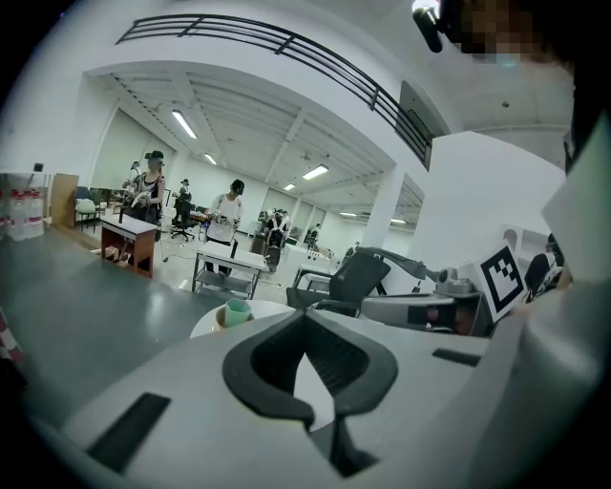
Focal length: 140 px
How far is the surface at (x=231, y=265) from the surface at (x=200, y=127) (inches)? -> I get 148.4 inches.
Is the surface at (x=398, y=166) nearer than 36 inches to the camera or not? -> no
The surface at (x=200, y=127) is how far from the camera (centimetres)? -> It's about 253.1 centimetres away.
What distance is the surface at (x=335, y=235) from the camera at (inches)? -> The surface at (x=335, y=235) sits about 208.5 inches away.
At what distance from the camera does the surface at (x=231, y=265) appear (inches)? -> About 55.5 inches from the camera.
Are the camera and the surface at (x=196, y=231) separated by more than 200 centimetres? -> yes
